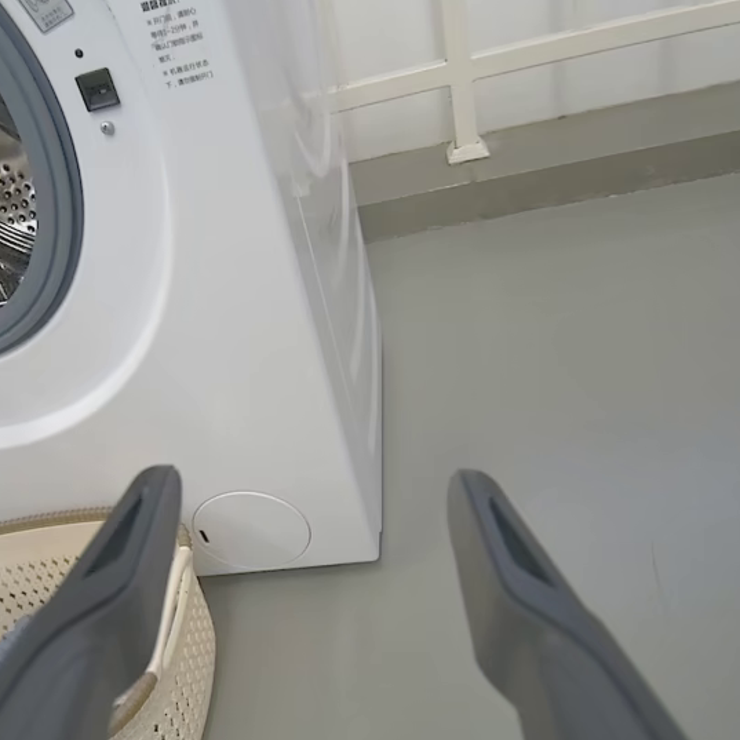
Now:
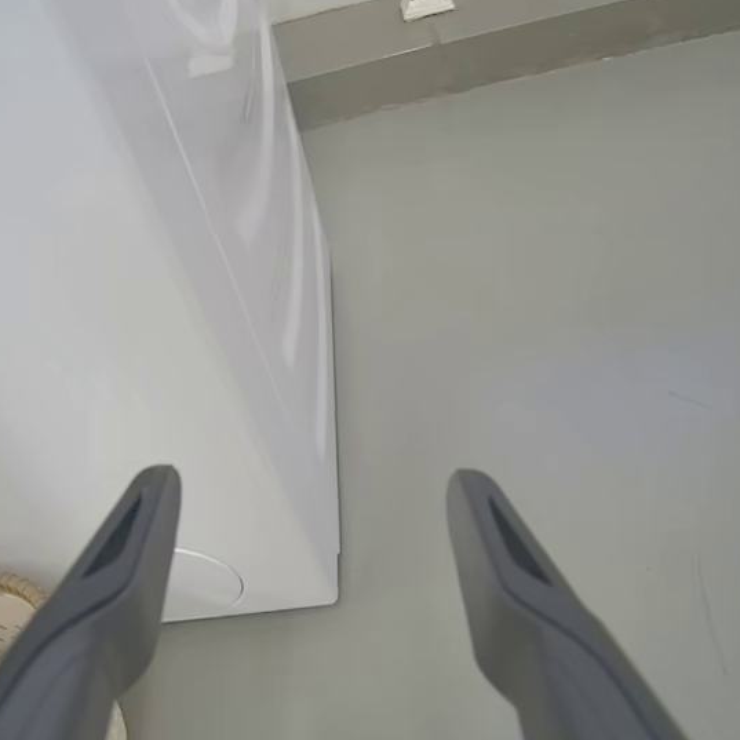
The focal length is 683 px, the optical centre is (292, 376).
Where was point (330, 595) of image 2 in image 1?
[374, 555]
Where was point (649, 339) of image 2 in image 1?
[627, 398]
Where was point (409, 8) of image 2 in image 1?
[453, 155]
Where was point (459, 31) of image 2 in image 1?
[492, 172]
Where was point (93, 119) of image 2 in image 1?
[268, 200]
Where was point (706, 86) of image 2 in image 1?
[691, 219]
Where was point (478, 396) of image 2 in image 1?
[493, 434]
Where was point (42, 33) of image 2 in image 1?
[252, 158]
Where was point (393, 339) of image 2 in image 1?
[429, 394]
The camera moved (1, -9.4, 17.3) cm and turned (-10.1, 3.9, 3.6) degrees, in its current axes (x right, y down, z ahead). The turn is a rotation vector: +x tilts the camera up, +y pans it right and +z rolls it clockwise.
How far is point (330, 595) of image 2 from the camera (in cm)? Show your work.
Match in image 1: (374, 555)
Lens distortion: small
Corrected for the turn = (374, 555) rotated by (10.1, -3.9, -3.6) degrees = (332, 426)
Parallax in y = 426 - 595 = -169 px
Pixels from centre = 426 - 376 = 50 px
Depth = (focal length * move down - pixels from centre * move ahead) / parallax = (683 * (-9.4) - 50 * 17.3) / (-169) = (-6420.2 - 865) / (-169) = -7285.2 / (-169) = 43.1 cm
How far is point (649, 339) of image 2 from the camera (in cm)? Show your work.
Match in image 1: (627, 398)
Lens distortion: small
Corrected for the turn = (627, 398) rotated by (10.1, -3.9, -3.6) degrees = (572, 259)
Parallax in y = 259 - 339 = -80 px
Pixels from centre = 259 - 376 = -117 px
Depth = (focal length * move down - pixels from centre * move ahead) / parallax = (683 * (-9.4) - (-117) * 17.3) / (-80) = (-6420.2 - (-2024.1)) / (-80) = -4396.1 / (-80) = 55.0 cm
